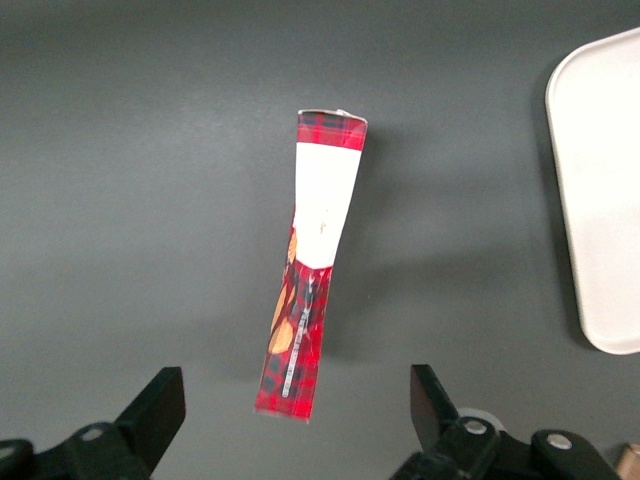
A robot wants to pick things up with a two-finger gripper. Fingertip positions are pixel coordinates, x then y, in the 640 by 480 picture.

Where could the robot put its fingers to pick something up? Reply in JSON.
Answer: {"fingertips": [[280, 266], [346, 278]]}

